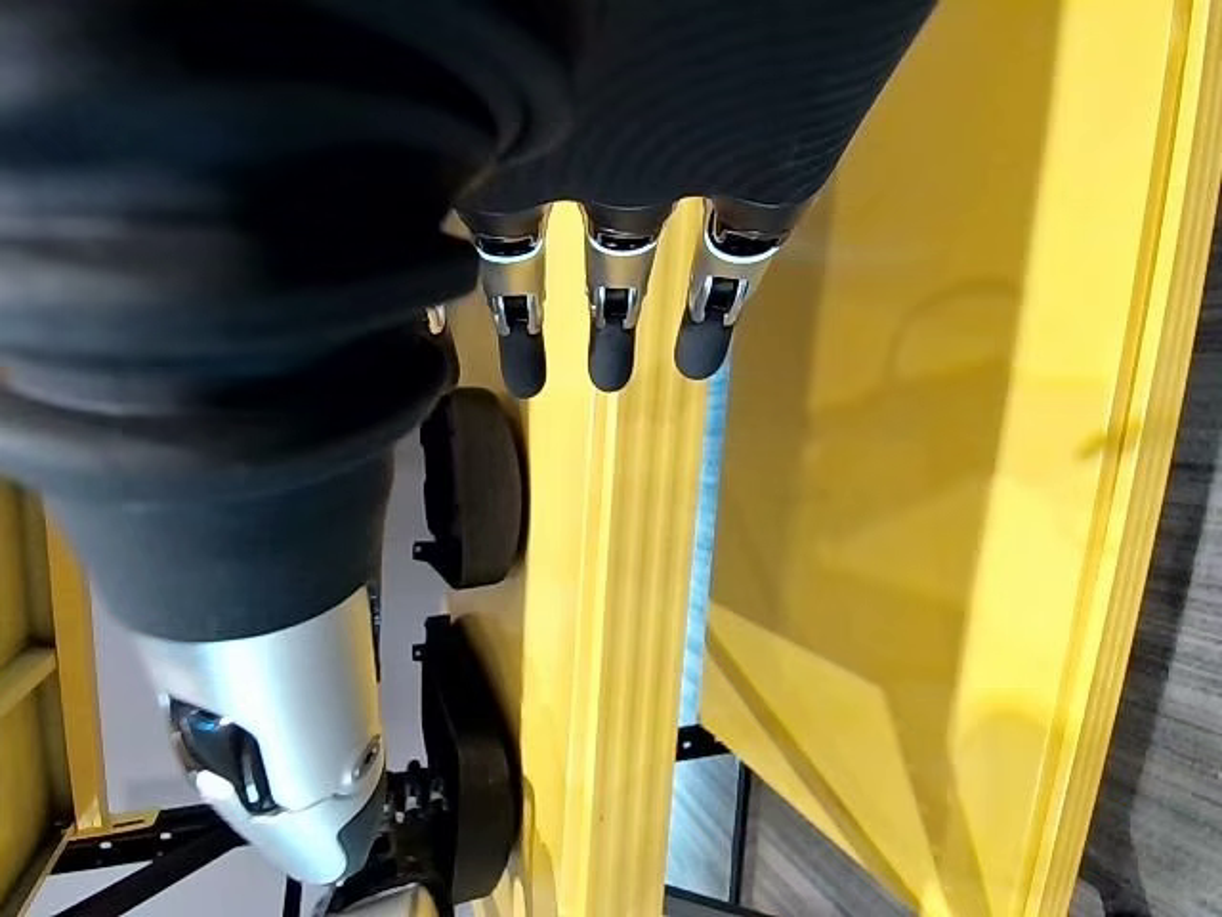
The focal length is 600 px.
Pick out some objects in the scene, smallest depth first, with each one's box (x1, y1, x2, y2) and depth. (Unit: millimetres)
black plastic part: [674, 309, 733, 380]; 151 mm
black plastic part: [498, 325, 546, 399]; 158 mm
black plastic part: [588, 321, 636, 394]; 160 mm
yellow metal cabinet: [703, 0, 1222, 917]; 446 mm
black plastic part: [53, 804, 244, 875]; 613 mm

